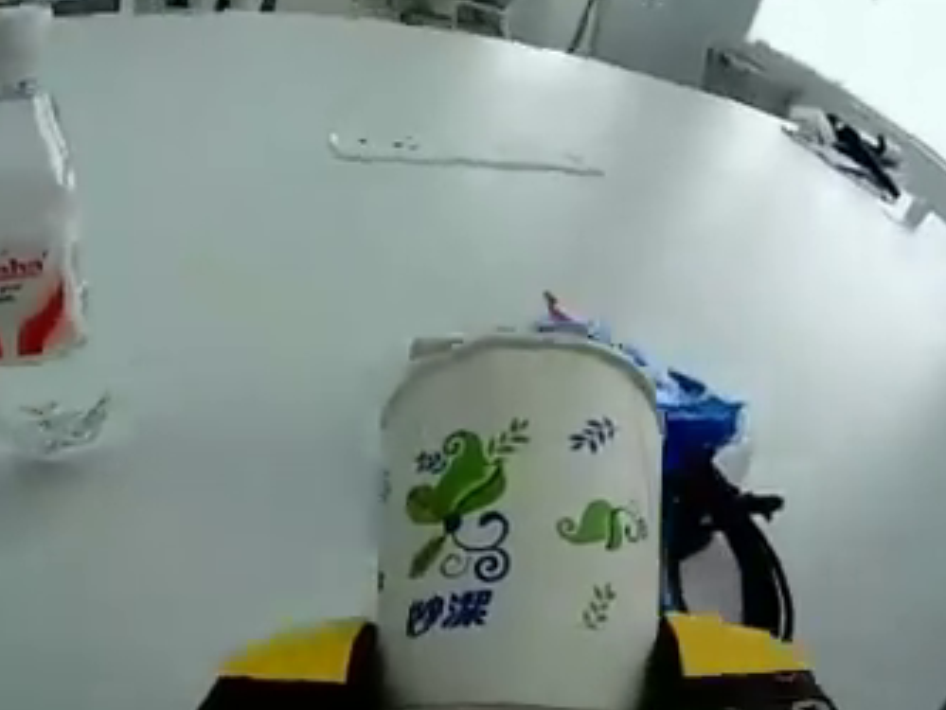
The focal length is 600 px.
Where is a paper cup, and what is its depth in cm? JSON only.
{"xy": [518, 552], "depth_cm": 9.6}
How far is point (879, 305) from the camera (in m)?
0.64
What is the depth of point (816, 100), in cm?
232.8
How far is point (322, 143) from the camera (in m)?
0.49
